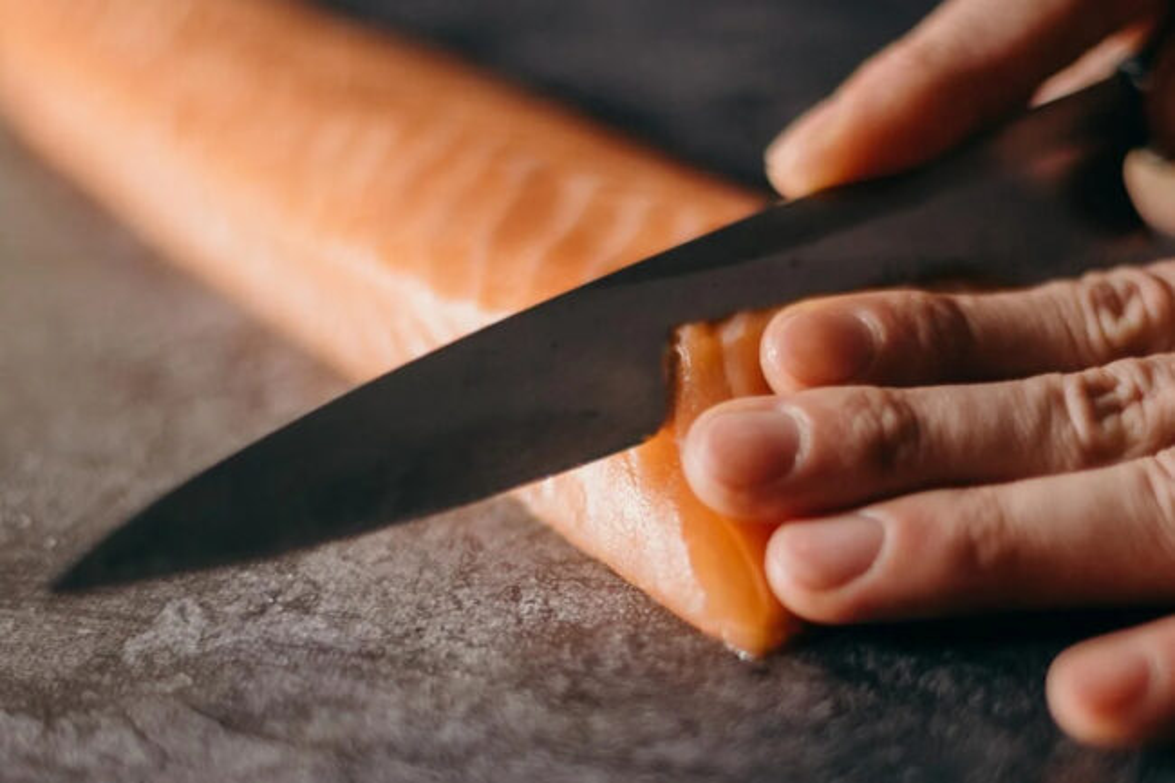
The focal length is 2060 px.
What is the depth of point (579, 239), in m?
0.363
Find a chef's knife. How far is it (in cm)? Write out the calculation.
Position in the image: (626, 346)
Edges: (65, 581), (1141, 138)
Apparent size = √((1141 − 65)² + (581 − 138)²) = 1164 px
Actual size ≈ 18.0 cm
Distance from the camera = focal length × actual size / apparent size = 2060 × 18.0 / 1164 = 31.9 cm
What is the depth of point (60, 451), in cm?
36.1
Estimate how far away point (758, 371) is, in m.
0.318
